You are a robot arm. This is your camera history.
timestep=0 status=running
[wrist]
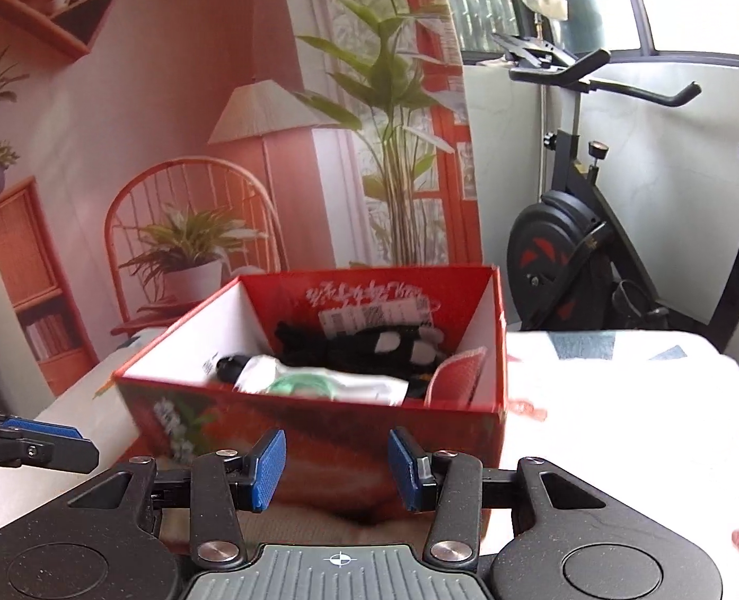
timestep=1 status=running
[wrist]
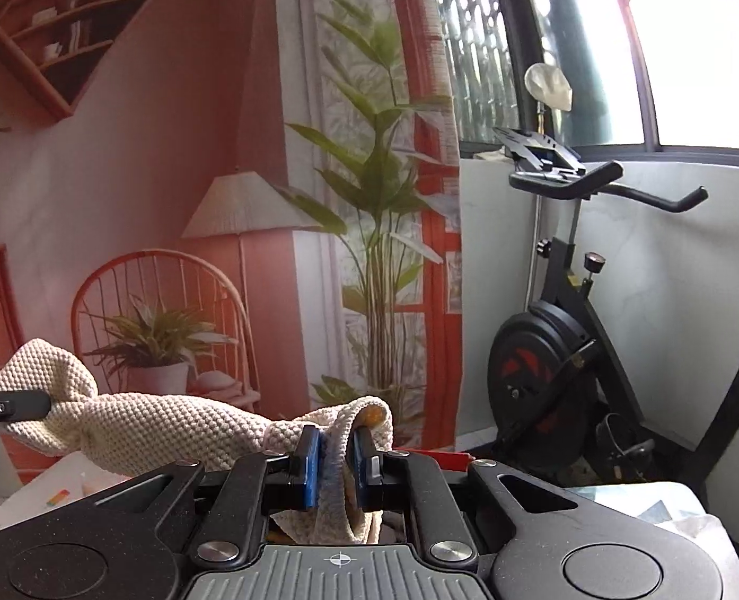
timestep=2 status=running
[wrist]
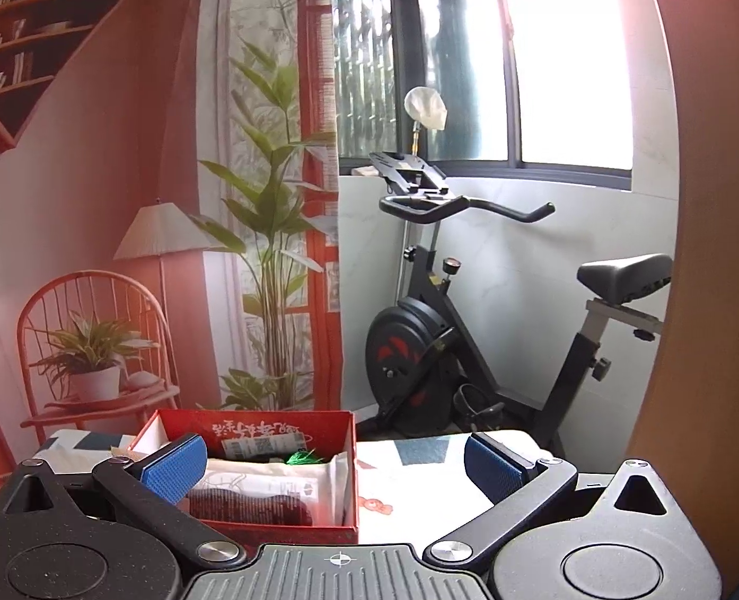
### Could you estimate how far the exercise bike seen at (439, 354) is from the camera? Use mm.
1200

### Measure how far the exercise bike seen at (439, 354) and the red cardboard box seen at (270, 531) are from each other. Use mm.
922

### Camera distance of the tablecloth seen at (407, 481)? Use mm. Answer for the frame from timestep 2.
592

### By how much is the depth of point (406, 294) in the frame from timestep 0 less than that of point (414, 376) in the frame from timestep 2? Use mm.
872

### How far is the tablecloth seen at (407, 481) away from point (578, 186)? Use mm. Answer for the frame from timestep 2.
962

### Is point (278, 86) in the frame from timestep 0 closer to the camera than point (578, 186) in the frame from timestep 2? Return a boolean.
true

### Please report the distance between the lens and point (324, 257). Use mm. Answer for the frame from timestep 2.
1129

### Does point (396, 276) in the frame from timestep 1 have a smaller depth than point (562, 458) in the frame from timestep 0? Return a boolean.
false

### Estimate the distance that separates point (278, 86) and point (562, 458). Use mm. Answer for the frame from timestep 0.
855

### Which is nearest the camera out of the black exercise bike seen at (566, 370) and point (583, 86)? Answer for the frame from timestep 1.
black exercise bike seen at (566, 370)

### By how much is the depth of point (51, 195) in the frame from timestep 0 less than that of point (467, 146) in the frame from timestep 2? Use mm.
892

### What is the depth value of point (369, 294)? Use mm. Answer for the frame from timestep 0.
444

